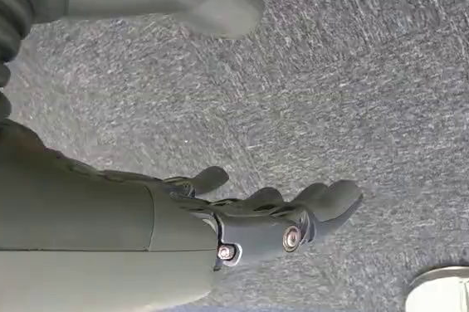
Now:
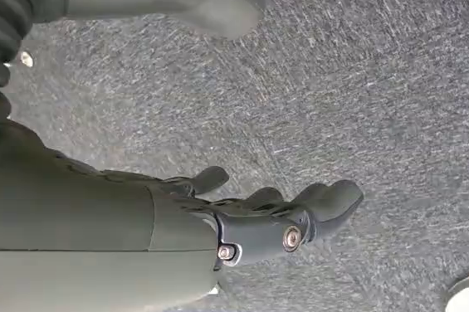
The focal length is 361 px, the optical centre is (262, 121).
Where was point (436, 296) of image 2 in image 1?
[397, 289]
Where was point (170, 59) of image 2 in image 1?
[147, 51]
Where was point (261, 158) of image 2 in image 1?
[235, 152]
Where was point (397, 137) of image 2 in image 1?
[366, 137]
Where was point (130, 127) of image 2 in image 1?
[104, 117]
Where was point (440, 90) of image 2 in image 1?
[408, 94]
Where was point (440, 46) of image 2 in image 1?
[409, 52]
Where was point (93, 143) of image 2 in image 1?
[65, 132]
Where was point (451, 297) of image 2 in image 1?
[411, 290]
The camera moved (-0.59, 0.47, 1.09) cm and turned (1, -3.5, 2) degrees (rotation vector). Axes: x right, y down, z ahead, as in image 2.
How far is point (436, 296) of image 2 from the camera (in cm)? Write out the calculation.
Same point in image 1: (397, 289)
Lens distortion: small
With the camera's turn undone = (397, 289) rotated by (-1, 3.5, -2) degrees = (430, 296)
Shift in x = 430 − 436 = -6 px, too small to triangulate
Depth ≈ 73.0 cm
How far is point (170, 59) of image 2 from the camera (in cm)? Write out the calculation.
Same point in image 1: (147, 51)
Lens distortion: small
With the camera's turn undone = (147, 51) rotated by (-1, 3.5, -2) degrees = (169, 62)
Shift in y = 62 − 59 = 3 px, too small to triangulate
Depth ≈ 77.7 cm
